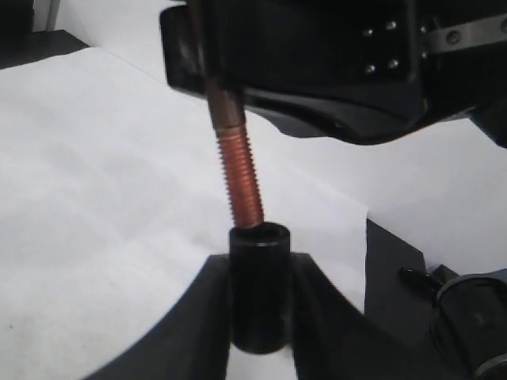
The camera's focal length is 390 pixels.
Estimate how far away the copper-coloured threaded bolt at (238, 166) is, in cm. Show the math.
Actual size ≈ 2.7 cm
Endpoints: (231, 127), (251, 227)
Size in the image = √((251 − 231)² + (227 − 127)²) = 102 px
Distance from the camera = focal length × actual size / size in the image = 390 × 2.7 / 102 = 10.3 cm
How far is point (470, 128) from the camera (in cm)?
56.7
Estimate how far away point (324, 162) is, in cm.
67.0
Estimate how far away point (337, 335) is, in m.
0.074
